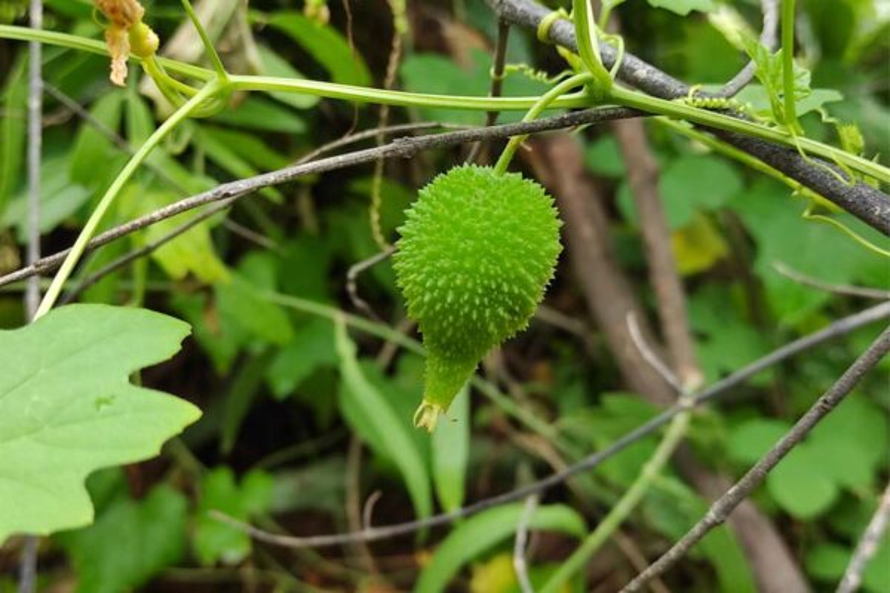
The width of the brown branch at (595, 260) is 17 millimeters.
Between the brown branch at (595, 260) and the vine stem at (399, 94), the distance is 263 millimeters.
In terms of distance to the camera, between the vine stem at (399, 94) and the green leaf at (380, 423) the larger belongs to the green leaf.
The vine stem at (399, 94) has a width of 4 millimeters.
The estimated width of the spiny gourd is 37 millimeters.
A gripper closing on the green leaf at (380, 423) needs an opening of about 18 millimeters.
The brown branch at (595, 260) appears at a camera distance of 652 millimeters.
